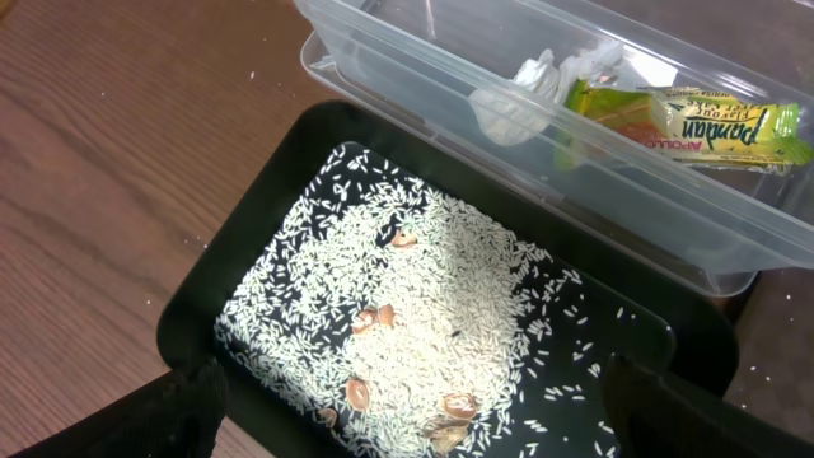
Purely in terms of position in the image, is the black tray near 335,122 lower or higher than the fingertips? In the image, the black tray near 335,122 appears higher than the fingertips.
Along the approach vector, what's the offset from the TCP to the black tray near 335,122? About 8.1 in along the axis.
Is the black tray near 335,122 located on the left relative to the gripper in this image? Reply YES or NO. YES.
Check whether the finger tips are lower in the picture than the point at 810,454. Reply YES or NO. NO.
